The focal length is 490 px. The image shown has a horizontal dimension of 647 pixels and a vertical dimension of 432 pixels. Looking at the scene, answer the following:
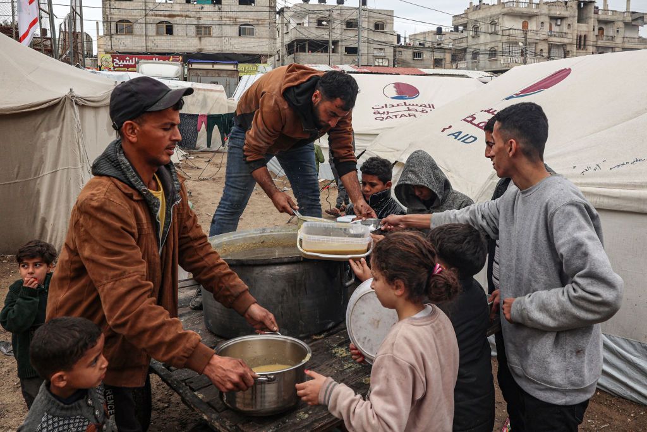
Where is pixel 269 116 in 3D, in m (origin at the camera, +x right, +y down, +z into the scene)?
(-0.38, -0.69, 3.43)

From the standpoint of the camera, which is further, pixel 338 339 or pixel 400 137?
pixel 400 137

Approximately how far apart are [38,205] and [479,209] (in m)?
6.14

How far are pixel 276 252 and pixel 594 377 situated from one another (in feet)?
6.54

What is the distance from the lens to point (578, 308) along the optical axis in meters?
1.83

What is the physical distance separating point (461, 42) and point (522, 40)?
7.57 metres

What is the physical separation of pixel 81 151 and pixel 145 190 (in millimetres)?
5674

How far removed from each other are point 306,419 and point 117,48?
4036 centimetres

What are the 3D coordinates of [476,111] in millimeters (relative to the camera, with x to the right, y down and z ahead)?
(1851, -1272, 5977)

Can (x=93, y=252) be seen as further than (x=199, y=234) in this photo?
No

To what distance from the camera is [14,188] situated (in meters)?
6.49

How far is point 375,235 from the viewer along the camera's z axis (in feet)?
9.27

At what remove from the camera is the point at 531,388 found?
6.73ft

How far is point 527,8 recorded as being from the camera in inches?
1866

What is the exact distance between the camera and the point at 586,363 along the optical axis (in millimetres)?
1982

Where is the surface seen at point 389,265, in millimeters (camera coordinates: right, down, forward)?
(232, 175, 1729)

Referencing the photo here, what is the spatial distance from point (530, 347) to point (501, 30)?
51215 millimetres

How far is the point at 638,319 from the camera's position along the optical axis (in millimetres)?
3406

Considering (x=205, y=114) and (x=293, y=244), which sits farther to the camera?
(x=205, y=114)

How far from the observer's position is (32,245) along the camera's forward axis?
2.79m

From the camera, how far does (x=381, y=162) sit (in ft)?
12.7

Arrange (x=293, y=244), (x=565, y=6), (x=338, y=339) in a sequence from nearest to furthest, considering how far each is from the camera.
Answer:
(x=338, y=339)
(x=293, y=244)
(x=565, y=6)

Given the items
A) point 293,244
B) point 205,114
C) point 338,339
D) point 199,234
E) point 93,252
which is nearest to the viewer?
point 93,252
